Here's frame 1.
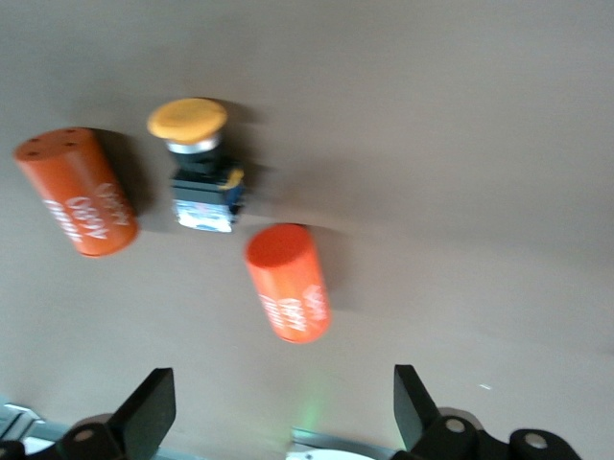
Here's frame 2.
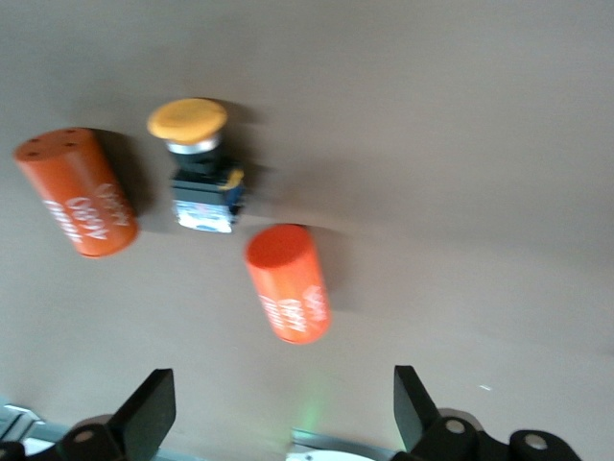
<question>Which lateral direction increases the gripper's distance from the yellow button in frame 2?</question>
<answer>Right.</answer>
